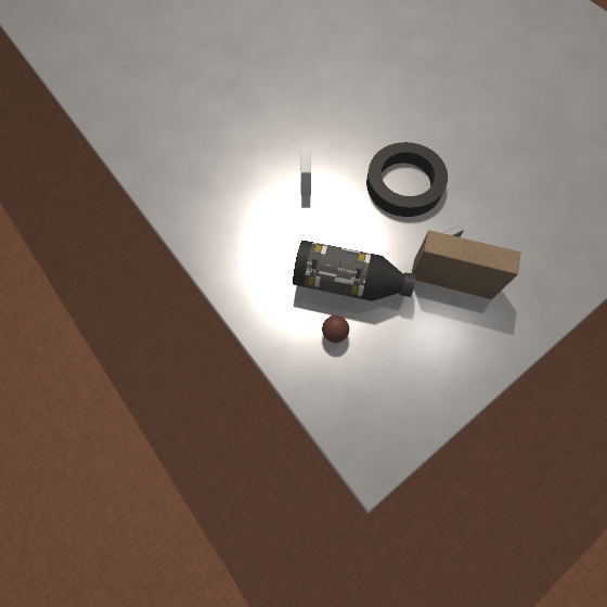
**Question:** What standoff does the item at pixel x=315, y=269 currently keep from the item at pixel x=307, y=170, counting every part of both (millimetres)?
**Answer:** 95

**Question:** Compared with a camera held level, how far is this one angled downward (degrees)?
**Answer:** 69

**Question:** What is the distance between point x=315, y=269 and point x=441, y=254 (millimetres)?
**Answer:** 150

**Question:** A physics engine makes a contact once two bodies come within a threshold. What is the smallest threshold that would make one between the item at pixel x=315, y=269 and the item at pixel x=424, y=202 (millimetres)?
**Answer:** 89

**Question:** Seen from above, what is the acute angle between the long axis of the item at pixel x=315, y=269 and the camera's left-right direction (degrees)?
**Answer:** 13

